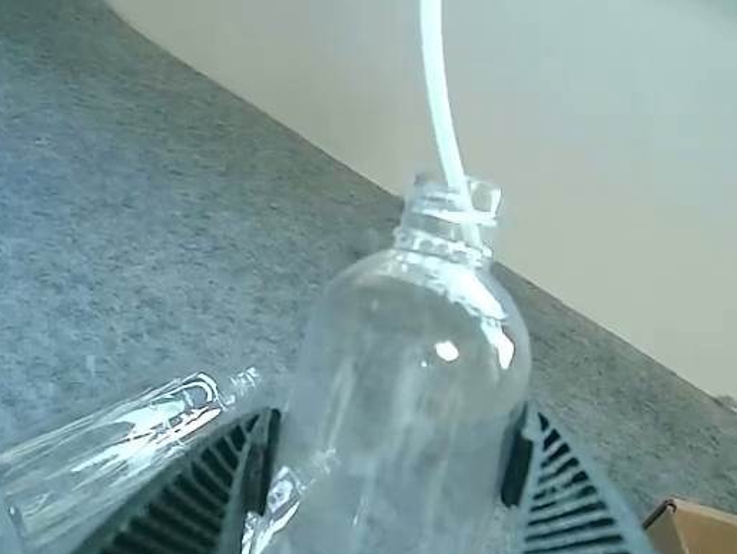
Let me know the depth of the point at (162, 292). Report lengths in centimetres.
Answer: The point at (162, 292) sits about 32.4cm away.
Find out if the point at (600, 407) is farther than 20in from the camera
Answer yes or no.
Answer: no
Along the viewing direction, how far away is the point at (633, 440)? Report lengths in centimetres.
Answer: Roughly 36.1cm.
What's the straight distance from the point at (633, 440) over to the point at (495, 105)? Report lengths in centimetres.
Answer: Best guess: 23.9cm.
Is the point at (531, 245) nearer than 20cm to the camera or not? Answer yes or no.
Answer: no
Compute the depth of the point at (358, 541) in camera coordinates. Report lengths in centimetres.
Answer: Depth: 14.0cm.
